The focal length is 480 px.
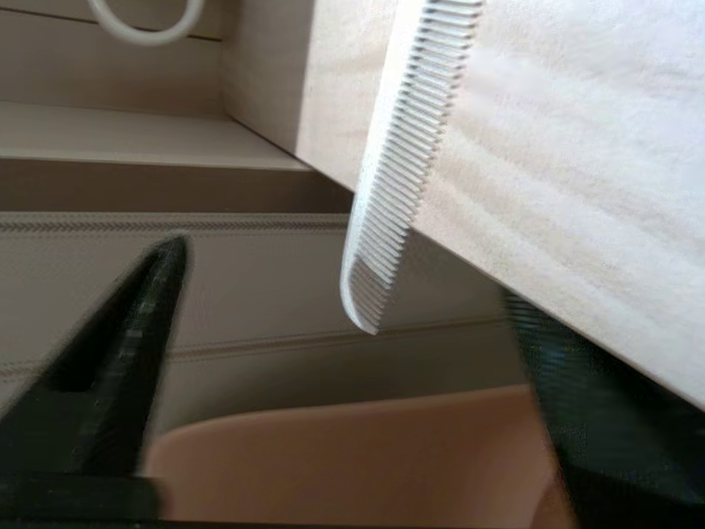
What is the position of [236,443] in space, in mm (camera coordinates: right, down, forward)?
(-96, 147, 384)

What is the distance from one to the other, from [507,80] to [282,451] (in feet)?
1.215

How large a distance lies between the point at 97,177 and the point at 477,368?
0.567 meters

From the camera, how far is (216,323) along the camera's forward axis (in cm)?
41.4

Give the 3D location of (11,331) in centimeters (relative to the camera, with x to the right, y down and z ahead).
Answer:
(-25.1, 4.9, 32.8)

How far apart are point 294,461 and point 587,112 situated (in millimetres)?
387

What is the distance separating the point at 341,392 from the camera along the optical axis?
53.4 centimetres

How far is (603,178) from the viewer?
76mm

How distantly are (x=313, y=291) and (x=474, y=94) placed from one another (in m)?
0.366

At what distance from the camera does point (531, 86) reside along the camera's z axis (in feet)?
0.279

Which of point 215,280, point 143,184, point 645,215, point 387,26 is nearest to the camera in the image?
point 645,215

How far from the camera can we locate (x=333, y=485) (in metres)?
0.426

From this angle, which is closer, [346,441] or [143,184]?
[143,184]

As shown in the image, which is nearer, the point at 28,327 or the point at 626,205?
the point at 626,205

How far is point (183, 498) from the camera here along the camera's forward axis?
39.6 centimetres

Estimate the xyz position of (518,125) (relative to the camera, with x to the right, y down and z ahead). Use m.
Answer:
(0.029, -0.025, 0.088)

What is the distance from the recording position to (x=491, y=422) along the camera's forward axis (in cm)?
42.6

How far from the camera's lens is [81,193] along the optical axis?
0.508ft

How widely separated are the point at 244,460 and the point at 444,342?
0.923 feet

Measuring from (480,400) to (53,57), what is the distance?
38.2 centimetres

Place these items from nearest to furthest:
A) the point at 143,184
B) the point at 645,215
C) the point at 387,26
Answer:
the point at 645,215, the point at 387,26, the point at 143,184

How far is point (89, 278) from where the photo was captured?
13.32 inches

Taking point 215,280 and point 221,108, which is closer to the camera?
point 221,108
